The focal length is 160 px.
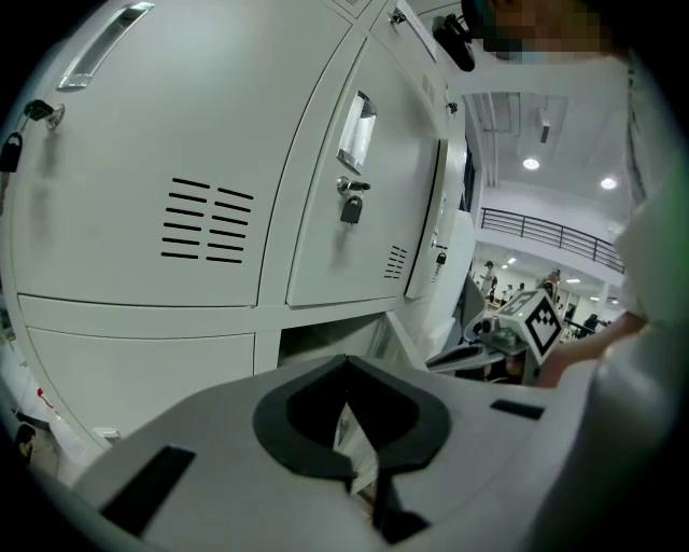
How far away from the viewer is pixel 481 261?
16.836 ft

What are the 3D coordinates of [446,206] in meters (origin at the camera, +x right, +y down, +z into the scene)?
(0.297, -0.202, 0.409)

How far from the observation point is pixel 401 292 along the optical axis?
1.183 feet

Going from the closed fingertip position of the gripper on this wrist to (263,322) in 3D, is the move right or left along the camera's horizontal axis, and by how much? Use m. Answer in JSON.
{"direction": "left", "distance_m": 0.093}

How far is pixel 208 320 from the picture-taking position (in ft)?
0.386

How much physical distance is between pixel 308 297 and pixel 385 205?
17.5 centimetres

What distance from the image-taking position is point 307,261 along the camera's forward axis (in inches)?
6.62

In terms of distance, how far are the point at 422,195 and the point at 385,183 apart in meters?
0.147

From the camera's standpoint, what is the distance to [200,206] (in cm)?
9.4

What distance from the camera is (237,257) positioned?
124 millimetres

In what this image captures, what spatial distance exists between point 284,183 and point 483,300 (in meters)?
1.063

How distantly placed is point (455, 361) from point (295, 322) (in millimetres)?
203

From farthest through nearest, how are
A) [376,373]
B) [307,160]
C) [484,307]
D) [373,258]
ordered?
[484,307] → [373,258] → [307,160] → [376,373]

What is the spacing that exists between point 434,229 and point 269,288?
0.364 metres

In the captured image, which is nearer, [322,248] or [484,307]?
[322,248]

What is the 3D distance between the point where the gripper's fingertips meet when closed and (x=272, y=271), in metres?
0.105

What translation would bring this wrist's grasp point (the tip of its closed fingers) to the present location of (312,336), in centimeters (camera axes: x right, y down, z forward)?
(-11.3, 15.0, 40.4)

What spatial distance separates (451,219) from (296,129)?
22.26 inches

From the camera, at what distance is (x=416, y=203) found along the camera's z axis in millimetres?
299

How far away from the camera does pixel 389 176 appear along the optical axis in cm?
21.9

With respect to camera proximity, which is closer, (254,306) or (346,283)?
(254,306)

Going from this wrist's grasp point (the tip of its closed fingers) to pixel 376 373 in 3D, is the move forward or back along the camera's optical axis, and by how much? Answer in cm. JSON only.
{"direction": "back", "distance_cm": 3.3}

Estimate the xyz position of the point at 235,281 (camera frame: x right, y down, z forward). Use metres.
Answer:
(-0.096, 0.006, 0.128)

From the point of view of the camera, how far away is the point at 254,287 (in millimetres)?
142

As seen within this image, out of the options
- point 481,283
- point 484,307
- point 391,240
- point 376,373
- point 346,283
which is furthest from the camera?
point 481,283

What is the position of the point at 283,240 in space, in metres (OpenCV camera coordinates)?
(-0.058, -0.033, 0.149)

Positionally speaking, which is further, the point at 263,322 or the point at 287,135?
the point at 263,322
